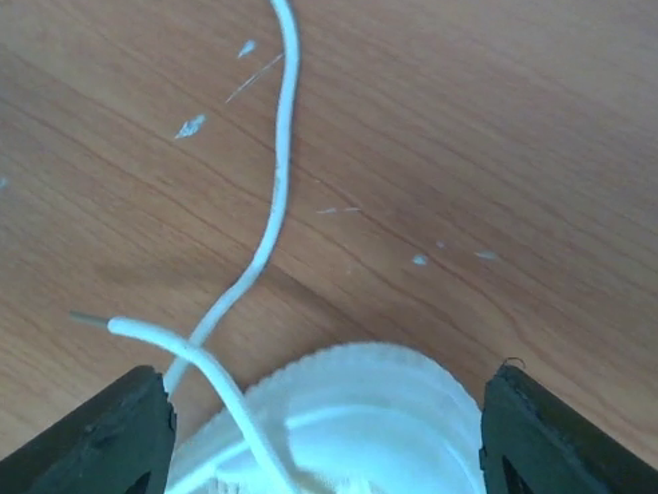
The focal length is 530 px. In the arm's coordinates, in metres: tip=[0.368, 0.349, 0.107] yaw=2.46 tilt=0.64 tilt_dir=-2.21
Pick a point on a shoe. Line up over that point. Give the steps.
Shoe: pixel (373, 429)
Spot straight below the gripper: (332, 360)
Error right in the picture ≈ 0.011 m
Error up in the picture ≈ -0.015 m
Picture right, in the arm's axes = (cos(yaw), sin(yaw)) = (cos(2.46), sin(2.46)) = (-0.777, 0.630)
Picture up, in the arm's axes = (-sin(yaw), cos(yaw)) = (-0.630, -0.777)
Move = error right · picture right + error up · picture up = 0.011 · (-0.777, 0.630) + (-0.015) · (-0.630, -0.777) = (0.001, 0.019) m
Target = tip + move = (0.368, 0.349) + (0.001, 0.019) = (0.369, 0.368) m
Length of the move = √(0.001² + 0.019²) = 0.019 m
Already lined up (within 0.02 m)? 0.019 < 0.02, so yes
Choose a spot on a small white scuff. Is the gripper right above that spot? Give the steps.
Small white scuff: pixel (191, 126)
Spot straight below the gripper: (332, 360)
Error right in the picture ≈ -0.056 m
Error up in the picture ≈ 0.085 m
Picture right, in the arm's axes = (cos(yaw), sin(yaw)) = (cos(2.46), sin(2.46)) = (-0.777, 0.630)
Picture up, in the arm's axes = (-sin(yaw), cos(yaw)) = (-0.630, -0.777)
Move = error right · picture right + error up · picture up = -0.056 · (-0.777, 0.630) + 0.085 · (-0.630, -0.777) = (-0.010, -0.101) m
Target = tip + move = (0.368, 0.349) + (-0.010, -0.101) = (0.358, 0.248) m
Length of the move = √((-0.010)² + (-0.101)²) = 0.101 m
Lined up (within 0.02 m)? 0.101 ≥ 0.02, so no
